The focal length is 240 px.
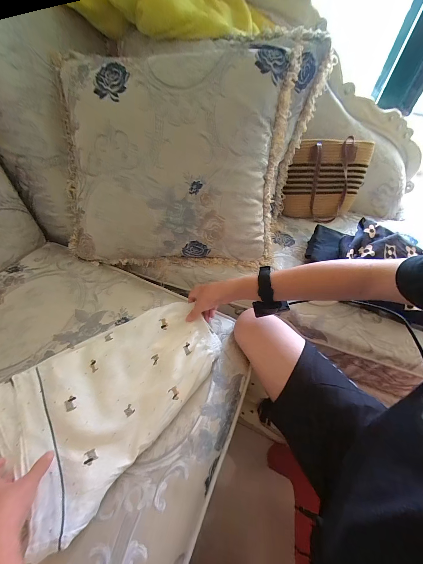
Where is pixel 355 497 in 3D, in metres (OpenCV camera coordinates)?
(0.157, 0.235, 0.261)

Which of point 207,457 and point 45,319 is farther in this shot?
point 45,319

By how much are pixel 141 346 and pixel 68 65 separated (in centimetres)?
64.3

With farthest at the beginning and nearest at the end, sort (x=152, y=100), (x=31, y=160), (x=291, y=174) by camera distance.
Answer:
(x=291, y=174) → (x=31, y=160) → (x=152, y=100)

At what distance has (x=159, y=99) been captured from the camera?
507 millimetres

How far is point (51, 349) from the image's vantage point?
498 millimetres

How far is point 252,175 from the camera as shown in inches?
23.17

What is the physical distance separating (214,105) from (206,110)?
1.9 centimetres

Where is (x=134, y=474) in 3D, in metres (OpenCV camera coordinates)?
(-0.120, 0.302, 0.376)

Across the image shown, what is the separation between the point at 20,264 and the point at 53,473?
1.694 feet

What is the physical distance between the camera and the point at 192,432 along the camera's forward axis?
421mm

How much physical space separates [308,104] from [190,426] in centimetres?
84.3

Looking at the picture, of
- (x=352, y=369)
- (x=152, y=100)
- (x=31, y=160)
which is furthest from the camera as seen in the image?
(x=352, y=369)

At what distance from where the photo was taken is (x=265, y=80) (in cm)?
50.7

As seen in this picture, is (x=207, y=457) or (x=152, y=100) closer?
(x=207, y=457)

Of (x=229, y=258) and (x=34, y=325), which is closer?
(x=34, y=325)

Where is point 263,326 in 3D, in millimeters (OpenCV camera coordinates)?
(111, 94, 506)

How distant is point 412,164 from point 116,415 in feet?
4.355

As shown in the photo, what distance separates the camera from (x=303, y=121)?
691 millimetres

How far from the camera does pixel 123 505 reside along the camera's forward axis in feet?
1.158

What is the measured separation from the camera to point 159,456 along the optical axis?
396 mm

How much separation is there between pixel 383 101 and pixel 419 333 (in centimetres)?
110.6

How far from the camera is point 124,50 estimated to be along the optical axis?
2.057ft
